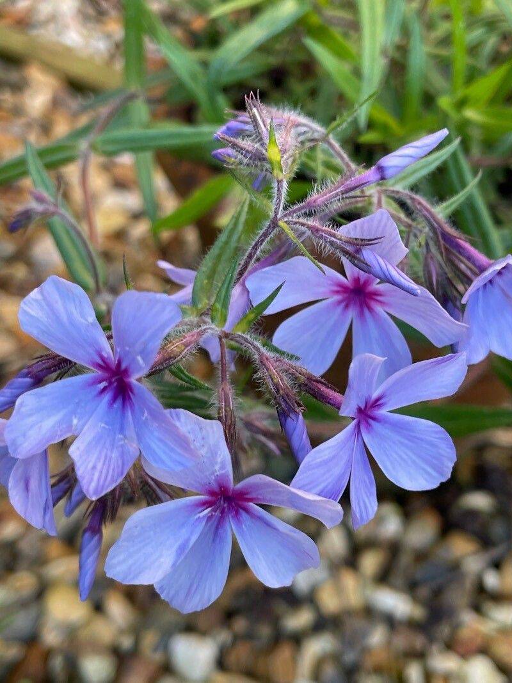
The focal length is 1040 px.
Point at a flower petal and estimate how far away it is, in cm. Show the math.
Location: (288, 498)
Edges: (239, 483), (343, 515)
Size in pixels = √((343 - 239)² + (515 - 483)²) = 109 px
Actual size ≈ 1.2 cm
Distance = focal length × actual size / size in pixels = 1040 × 1.2 / 109 = 11.4 cm
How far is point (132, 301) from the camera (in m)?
0.115
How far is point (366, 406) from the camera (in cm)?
12.5
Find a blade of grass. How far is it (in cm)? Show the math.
Location: (196, 203)
Edges: (155, 232), (232, 177)
Size in pixels = √((232 - 155)² + (232 - 177)²) = 95 px
Actual size ≈ 1.8 cm
Distance = focal length × actual size / size in pixels = 1040 × 1.8 / 95 = 19.7 cm
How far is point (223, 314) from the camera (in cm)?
12.8
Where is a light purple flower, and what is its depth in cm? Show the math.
Location: (210, 527)
Edges: (109, 553), (336, 504)
Size in pixels = √((336 - 109)² + (553 - 504)²) = 232 px
Actual size ≈ 2.7 cm
Distance = focal length × actual size / size in pixels = 1040 × 2.7 / 232 = 12.1 cm
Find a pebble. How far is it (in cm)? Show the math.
Location: (394, 603)
Edges: (365, 591), (424, 617)
Size in pixels = √((424 - 365)² + (617 - 591)²) = 64 px
Actual size ≈ 1.3 cm
Distance = focal length × actual size / size in pixels = 1040 × 1.3 / 64 = 21.1 cm
